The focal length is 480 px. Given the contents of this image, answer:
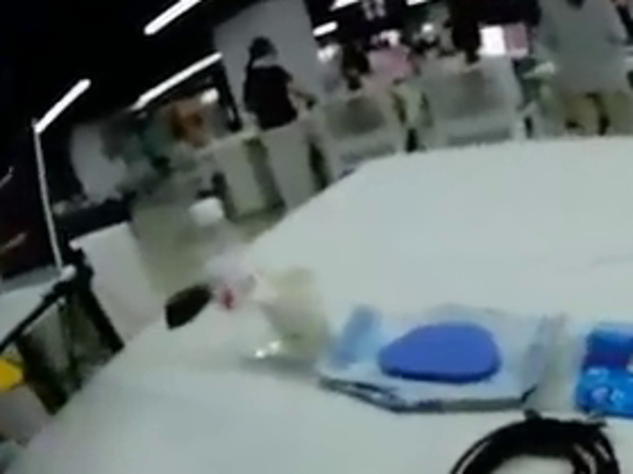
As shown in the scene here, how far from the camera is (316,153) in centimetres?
357.8

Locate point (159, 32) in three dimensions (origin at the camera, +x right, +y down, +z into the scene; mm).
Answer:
(-1777, -2251, 4724)

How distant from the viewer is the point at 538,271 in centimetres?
48.2

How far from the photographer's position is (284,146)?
355.0cm

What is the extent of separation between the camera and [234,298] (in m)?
0.492

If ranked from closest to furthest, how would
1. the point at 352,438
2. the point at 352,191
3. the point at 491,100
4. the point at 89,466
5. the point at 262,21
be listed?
the point at 352,438 → the point at 89,466 → the point at 352,191 → the point at 491,100 → the point at 262,21

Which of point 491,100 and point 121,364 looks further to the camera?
point 491,100

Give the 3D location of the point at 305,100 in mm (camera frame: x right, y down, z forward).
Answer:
(-115, -990, 3410)

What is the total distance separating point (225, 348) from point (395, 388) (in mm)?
265

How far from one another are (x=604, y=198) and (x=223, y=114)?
4638 millimetres

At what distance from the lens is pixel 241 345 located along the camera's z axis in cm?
56.0

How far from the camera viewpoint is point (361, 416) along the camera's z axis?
367mm

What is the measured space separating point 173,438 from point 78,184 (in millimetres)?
5044

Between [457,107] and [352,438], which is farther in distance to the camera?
[457,107]

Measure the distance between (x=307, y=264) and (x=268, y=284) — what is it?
0.249 meters

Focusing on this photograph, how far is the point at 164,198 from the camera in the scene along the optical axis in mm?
4950

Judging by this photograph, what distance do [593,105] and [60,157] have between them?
16.071 feet

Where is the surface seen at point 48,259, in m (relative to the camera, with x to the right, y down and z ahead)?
(-0.416, 0.011, 0.660)

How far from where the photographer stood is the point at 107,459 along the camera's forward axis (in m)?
0.445

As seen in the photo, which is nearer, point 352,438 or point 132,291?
point 352,438

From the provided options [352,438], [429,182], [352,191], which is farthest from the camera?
[352,191]

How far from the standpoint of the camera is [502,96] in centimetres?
238.3

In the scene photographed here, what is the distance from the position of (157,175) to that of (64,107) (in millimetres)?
1382
